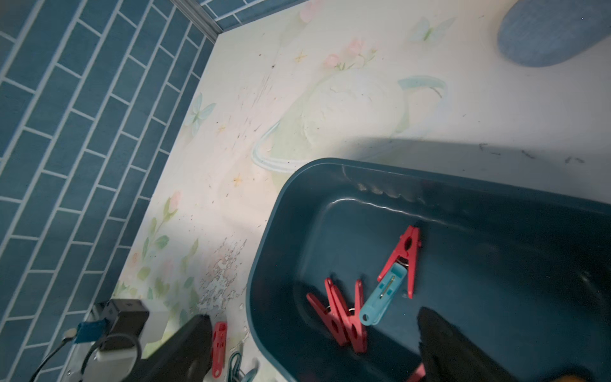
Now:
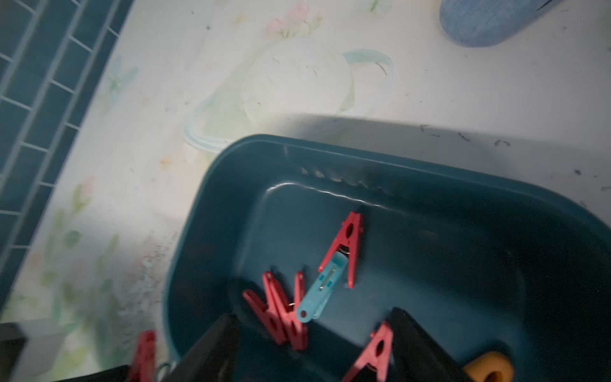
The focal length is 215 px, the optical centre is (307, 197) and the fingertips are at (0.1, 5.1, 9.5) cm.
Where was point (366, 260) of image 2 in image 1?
[424, 272]
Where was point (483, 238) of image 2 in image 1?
[555, 256]
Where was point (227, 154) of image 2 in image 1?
[298, 175]
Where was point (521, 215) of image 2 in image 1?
[596, 233]
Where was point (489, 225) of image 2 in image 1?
[561, 243]
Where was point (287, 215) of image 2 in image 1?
[345, 228]
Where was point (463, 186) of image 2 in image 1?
[528, 204]
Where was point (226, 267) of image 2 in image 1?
[290, 272]
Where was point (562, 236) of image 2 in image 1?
out of view
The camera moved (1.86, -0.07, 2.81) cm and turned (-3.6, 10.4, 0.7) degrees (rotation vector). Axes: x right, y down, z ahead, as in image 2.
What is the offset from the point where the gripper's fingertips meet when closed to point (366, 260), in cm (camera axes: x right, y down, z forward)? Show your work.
Match in image 1: (424, 272)
Lens distortion: small
With the camera's turn undone = (424, 272) rotated by (3.6, -10.4, -0.7) degrees = (377, 251)
Shift in x = 377 - 366 = 11 px
Pixels from centre = 377 - 307 = 70 px
Depth = (focal length * move right - pixels from centre * move ahead) / shift = (215 * 1.86 - 70 * 2.81) / 11 = (399.9 - 196.7) / 11 = 203.2 / 11 = 18.5 cm
Right of the camera ~ 5.0 cm
Down from the camera ~ 5.0 cm
From the fingertips = (right, down, depth) - fingertips = (5.0, 5.0, 18.5) - (0.1, 5.1, 9.5) = (4.9, -0.1, 9.0) cm
Between the fingers? no
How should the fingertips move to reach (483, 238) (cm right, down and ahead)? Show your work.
Match in image 1: (555, 256)
Lens distortion: small
With the camera's turn undone = (555, 256) rotated by (3.6, -10.4, -0.7) degrees = (477, 231)
Shift in y = 231 - 238 = -7 px, too small to triangulate
Estimated depth ~ 15.2 cm
Right of the camera ~ 12.4 cm
Down from the camera ~ 2.7 cm
From the fingertips = (right, down, depth) - fingertips = (12.4, 2.7, 15.2) - (0.1, 5.1, 9.5) = (12.3, -2.4, 5.7) cm
Between the fingers? no
